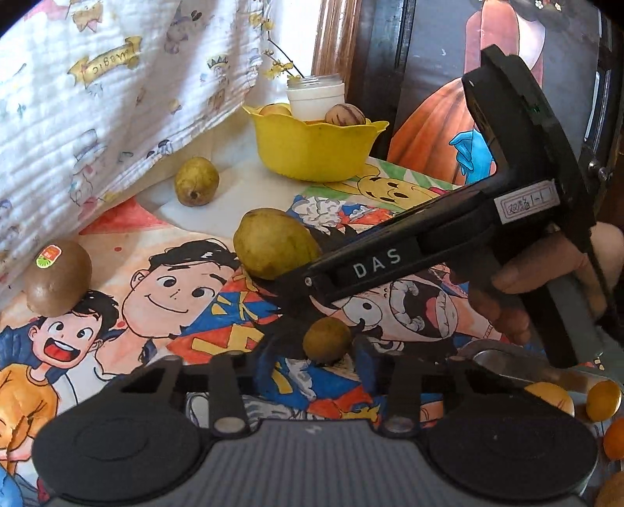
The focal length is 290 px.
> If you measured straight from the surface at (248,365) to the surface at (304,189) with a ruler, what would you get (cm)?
~32.8cm
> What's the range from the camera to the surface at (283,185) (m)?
~0.387m
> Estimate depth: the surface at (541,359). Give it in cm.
~16.2cm
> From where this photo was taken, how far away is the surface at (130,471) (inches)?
~1.5in
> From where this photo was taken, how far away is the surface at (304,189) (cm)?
~38.4cm
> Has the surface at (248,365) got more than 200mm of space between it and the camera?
No
